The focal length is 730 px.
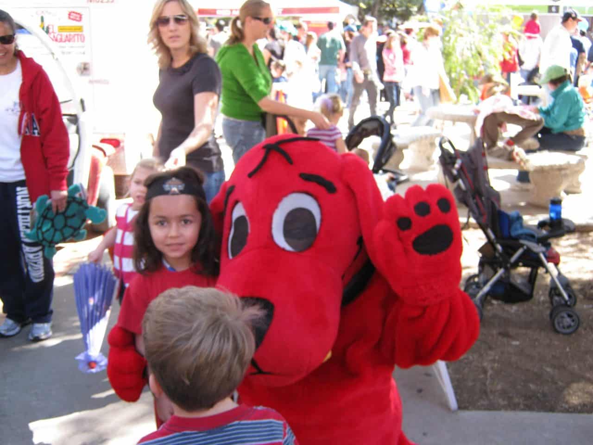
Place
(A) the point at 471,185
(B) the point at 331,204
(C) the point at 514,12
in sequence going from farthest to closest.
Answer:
(C) the point at 514,12 > (A) the point at 471,185 > (B) the point at 331,204

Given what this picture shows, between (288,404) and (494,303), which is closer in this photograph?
(288,404)

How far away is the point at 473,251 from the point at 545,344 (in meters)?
1.98

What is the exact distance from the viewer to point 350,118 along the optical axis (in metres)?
13.1

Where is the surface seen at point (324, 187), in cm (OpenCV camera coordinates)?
(9, -11, 227)

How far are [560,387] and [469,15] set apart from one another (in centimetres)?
1209

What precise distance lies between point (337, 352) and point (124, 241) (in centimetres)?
130

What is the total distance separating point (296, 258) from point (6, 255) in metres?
3.00

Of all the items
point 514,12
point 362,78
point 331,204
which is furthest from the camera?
point 514,12

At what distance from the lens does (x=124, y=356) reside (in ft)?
7.97

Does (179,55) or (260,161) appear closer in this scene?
(260,161)

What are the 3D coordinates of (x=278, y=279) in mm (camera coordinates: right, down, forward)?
(-50, 160, 2055)

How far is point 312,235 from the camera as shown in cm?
221

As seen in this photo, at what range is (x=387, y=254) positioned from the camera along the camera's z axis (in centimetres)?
204

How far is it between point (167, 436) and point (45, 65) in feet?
20.7

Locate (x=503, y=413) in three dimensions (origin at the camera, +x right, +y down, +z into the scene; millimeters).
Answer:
(1060, 978, 3752)

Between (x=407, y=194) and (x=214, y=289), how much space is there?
26.1 inches

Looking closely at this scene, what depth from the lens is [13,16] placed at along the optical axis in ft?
19.2

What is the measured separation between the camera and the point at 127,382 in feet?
7.95

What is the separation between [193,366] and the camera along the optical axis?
4.85 feet

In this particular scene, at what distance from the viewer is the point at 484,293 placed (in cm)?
486

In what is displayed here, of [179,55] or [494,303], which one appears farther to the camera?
[494,303]

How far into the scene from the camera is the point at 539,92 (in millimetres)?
11320
